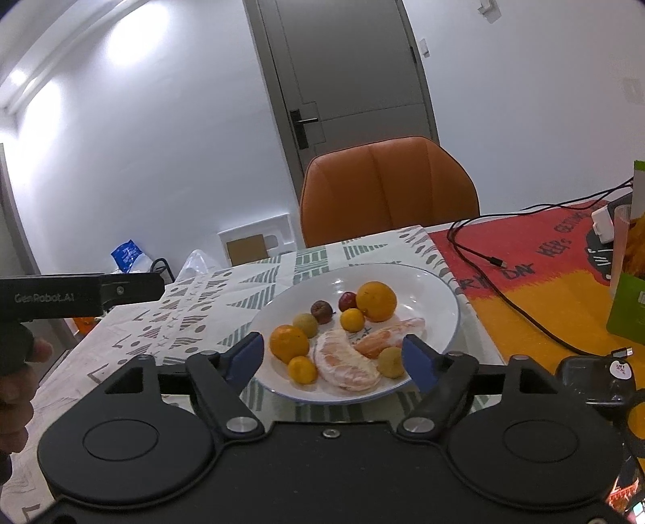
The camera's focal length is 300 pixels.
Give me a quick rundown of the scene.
A dark gripper is reaching over a table toward a white plate of assorted round fruits and peeled citrus pieces. The table has a patterned white and green cloth, with a red and orange covering and some black cables on the right. Behind it are a brown chair, a grey door and white walls.
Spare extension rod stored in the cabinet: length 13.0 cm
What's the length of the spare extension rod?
The spare extension rod is 13.0 cm long.
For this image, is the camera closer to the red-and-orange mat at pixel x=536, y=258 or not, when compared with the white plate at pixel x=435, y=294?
no
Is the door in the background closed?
Yes, it looks closed.
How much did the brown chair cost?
Can't tell the chair's price from a photo.
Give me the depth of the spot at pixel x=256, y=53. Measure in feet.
4.4
